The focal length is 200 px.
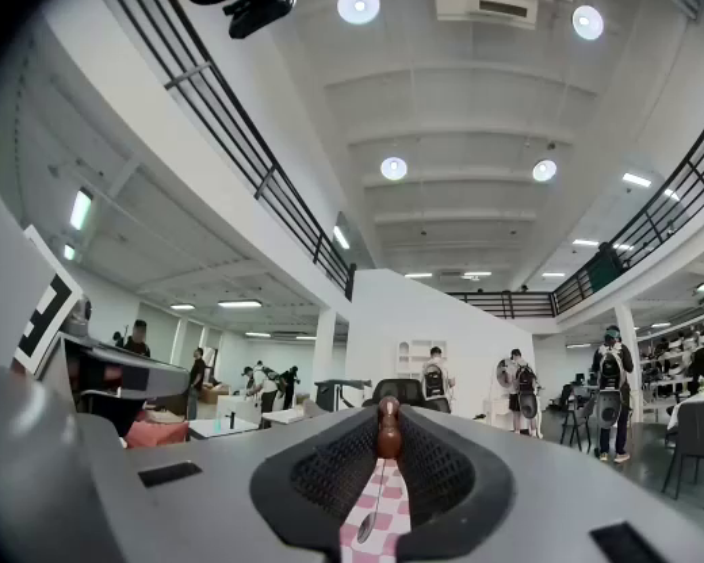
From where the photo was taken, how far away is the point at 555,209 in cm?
445.5

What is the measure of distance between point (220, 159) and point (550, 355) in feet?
30.495

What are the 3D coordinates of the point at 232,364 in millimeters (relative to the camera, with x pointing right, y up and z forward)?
(-4569, -2958, 6924)

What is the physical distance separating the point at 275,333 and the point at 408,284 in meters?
4.754

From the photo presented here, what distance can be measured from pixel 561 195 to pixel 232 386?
41.315 ft

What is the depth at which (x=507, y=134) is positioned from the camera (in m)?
3.535

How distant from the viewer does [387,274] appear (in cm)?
482.9

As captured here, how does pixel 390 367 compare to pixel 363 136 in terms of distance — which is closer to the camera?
pixel 390 367

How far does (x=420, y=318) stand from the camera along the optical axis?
4.086 m

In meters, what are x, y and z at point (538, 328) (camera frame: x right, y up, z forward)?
(5.421, -1.262, 4.411)

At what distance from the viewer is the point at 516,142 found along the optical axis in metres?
3.610

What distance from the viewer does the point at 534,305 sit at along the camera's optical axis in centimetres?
478.9

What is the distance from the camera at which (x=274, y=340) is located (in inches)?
277.36

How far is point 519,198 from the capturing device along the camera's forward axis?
490.8 cm

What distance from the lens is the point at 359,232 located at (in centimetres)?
597.8

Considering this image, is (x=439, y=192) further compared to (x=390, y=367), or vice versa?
(x=439, y=192)

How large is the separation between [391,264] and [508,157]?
5949 millimetres

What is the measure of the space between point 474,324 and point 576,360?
18.493ft

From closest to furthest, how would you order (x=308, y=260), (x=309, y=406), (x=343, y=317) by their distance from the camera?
(x=309, y=406) < (x=308, y=260) < (x=343, y=317)

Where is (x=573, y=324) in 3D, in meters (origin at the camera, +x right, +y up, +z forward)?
(5.997, -1.009, 3.571)

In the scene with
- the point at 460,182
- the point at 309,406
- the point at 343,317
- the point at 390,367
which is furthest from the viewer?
the point at 460,182

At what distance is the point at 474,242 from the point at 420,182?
133.06 inches

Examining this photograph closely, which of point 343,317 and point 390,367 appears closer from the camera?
point 390,367
